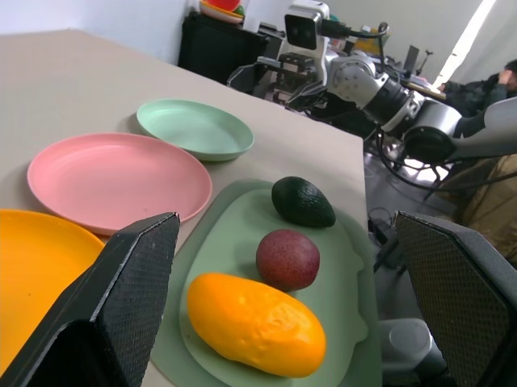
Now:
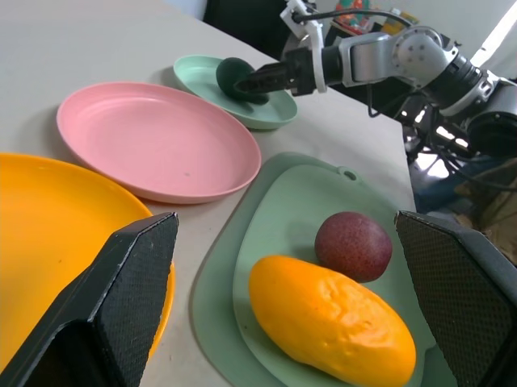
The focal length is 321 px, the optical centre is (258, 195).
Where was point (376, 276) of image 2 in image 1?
[307, 284]
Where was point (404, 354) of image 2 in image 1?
[312, 344]
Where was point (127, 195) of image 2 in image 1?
[87, 234]
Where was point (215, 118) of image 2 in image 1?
[173, 156]
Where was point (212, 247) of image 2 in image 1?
hidden
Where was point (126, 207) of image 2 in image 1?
[86, 245]
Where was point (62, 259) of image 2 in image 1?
[31, 293]
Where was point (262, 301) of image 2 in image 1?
[193, 312]
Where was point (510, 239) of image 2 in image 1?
[491, 235]
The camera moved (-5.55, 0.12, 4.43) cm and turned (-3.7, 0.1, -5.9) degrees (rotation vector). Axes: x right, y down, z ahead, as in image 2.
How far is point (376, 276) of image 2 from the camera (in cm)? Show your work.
In image 1: (307, 284)
Lens distortion: small
Without the rotation = (307, 284) rotated by (3.7, -0.1, 5.9) degrees = (297, 266)
Disparity in x = 297 - 376 = -79 px
Pixels from centre = 297 - 258 = 39 px
Depth = (focal length × move right - pixels from centre × move ahead) / disparity = (321 × (-5.55) - 39 × 4.43) / (-79) = (-1781.55 - 172.77) / (-79) = -1954.32 / (-79) = 24.7 cm
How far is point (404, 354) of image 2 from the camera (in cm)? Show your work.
In image 1: (312, 344)
Lens distortion: small
Without the rotation = (312, 344) rotated by (3.7, -0.1, 5.9) degrees = (296, 324)
Disparity in x = 296 - 404 = -108 px
Pixels from centre = 296 - 258 = 38 px
Depth = (focal length × move right - pixels from centre × move ahead) / disparity = (321 × (-5.55) - 38 × 4.43) / (-108) = (-1781.55 - 168.34) / (-108) = -1949.89 / (-108) = 18.1 cm
